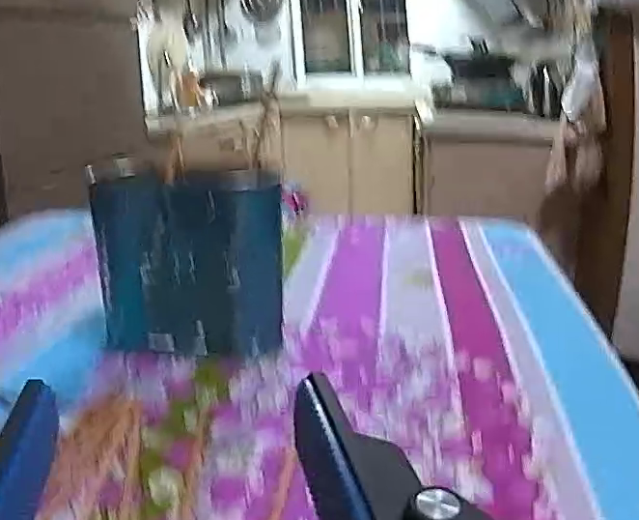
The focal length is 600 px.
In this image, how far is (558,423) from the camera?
35.8 cm

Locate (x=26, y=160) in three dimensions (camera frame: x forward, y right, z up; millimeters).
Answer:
(1038, -562, 195)

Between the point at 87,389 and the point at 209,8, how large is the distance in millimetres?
3555

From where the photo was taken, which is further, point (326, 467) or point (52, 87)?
point (52, 87)

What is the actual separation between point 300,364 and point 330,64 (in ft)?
11.503

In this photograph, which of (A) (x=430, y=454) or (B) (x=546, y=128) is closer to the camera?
(A) (x=430, y=454)

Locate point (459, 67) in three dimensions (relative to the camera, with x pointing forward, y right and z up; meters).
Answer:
(2.307, 0.605, 0.771)

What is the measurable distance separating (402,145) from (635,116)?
1879 millimetres

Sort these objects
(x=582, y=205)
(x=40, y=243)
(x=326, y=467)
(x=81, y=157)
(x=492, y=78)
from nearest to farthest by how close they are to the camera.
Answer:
(x=326, y=467)
(x=40, y=243)
(x=81, y=157)
(x=582, y=205)
(x=492, y=78)

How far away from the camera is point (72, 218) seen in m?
0.871

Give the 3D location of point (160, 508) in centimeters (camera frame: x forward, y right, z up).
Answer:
(28.1, -7.7, -13.0)

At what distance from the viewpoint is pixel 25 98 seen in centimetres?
102.0

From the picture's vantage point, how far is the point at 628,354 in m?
1.551

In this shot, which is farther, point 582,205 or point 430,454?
point 582,205

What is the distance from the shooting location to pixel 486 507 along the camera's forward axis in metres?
0.288

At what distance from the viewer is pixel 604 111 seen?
56.74 inches

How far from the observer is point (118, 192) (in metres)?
0.402

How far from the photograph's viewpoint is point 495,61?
7.326ft

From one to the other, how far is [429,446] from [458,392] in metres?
0.067

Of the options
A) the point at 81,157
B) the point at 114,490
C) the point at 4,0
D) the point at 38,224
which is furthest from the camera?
the point at 81,157

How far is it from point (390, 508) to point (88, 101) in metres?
1.313

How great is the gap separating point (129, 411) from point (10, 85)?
2.874ft

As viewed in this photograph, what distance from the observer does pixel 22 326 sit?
0.490m
